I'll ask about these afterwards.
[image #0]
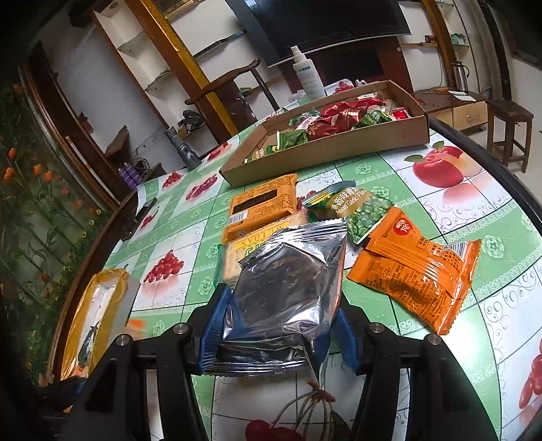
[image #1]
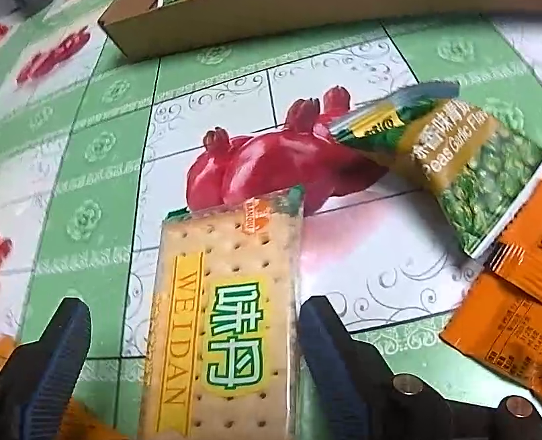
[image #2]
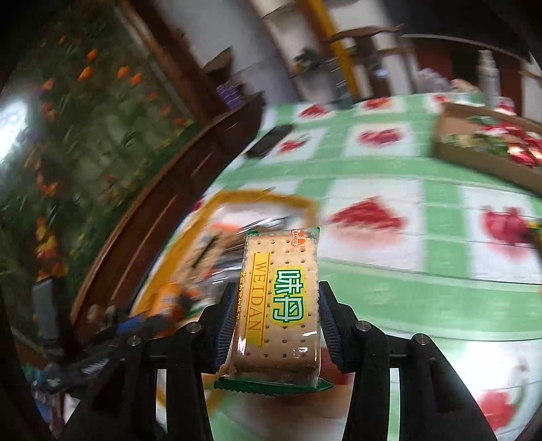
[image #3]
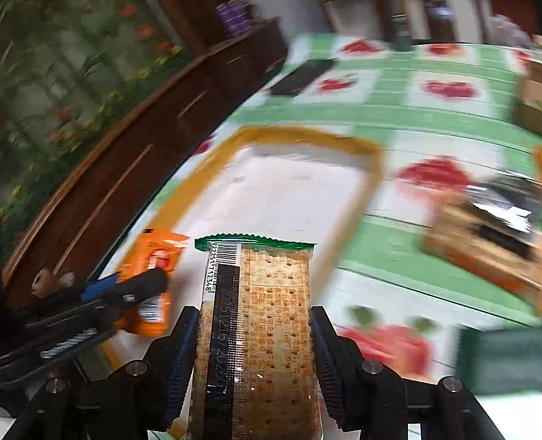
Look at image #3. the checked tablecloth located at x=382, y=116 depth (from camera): 33.9 centimetres
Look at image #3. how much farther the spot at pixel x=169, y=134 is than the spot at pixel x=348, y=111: 77.9 centimetres
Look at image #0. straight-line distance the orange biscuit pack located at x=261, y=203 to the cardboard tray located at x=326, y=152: 10.2 centimetres
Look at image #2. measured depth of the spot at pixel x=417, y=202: 21.3 centimetres
